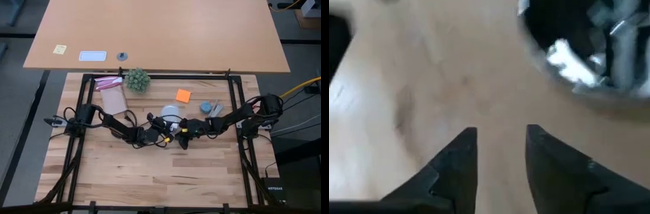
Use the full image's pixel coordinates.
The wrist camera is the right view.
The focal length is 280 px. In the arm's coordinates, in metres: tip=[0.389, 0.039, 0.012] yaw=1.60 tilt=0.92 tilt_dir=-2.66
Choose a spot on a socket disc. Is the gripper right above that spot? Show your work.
Socket disc: pixel (648, 34)
Going straight down, the gripper lands at: (517, 150)
Gap right in the image ≈ 0.059 m
Gap up in the image ≈ 0.037 m
Image right, in the arm's axes = (cos(yaw), sin(yaw)) = (cos(1.60), sin(1.60)) = (-0.029, 1.000)
Image up, in the arm's axes = (-sin(yaw), cos(yaw)) = (-1.000, -0.029)
Move = gap right × image right + gap up × image up = 0.059 × (-0.029, 1.000) + 0.037 × (-1.000, -0.029) = (-0.039, 0.058) m
Target = tip + move = (0.389, 0.039) + (-0.039, 0.058) = (0.350, 0.097) m
Distance to move = √((-0.039)² + 0.058²) = 0.070 m
Lined up (within 0.02 m)? 0.070 ≥ 0.02, so no
